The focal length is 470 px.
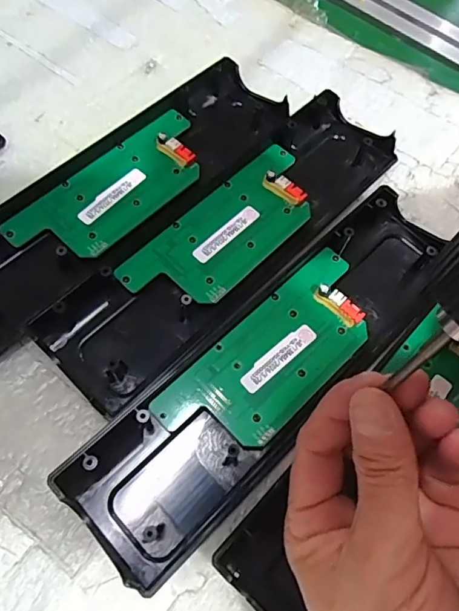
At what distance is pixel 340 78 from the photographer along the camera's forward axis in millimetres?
352

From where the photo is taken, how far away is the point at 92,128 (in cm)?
32.1

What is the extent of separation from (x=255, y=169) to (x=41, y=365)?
0.17m

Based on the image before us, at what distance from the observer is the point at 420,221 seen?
0.30 m

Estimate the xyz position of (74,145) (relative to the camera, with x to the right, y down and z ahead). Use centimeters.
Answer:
(-10.4, -10.7, 31.5)

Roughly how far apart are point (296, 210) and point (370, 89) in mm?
133

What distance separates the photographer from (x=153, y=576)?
0.21 metres

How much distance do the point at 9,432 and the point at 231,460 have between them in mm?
113

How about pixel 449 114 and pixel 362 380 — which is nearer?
pixel 362 380

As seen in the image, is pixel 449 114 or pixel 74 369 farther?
pixel 449 114

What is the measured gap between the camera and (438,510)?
0.17 metres

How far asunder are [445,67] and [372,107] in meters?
0.09

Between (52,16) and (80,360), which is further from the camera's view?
(52,16)

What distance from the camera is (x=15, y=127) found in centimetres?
31.9

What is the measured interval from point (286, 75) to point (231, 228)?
148mm

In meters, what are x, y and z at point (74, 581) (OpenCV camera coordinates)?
(-0.070, 0.125, 0.213)

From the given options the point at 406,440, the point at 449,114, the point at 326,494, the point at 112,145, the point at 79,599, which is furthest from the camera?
the point at 449,114

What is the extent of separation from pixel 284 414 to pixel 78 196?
0.18 meters

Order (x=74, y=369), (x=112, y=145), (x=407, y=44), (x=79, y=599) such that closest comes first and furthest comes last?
(x=79, y=599) → (x=74, y=369) → (x=112, y=145) → (x=407, y=44)

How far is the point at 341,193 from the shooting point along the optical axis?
30.9cm

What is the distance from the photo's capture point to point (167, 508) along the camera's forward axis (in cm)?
22.4

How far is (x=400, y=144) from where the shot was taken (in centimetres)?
32.8

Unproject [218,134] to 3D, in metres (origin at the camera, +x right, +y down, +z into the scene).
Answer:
(-0.007, -0.118, 0.323)
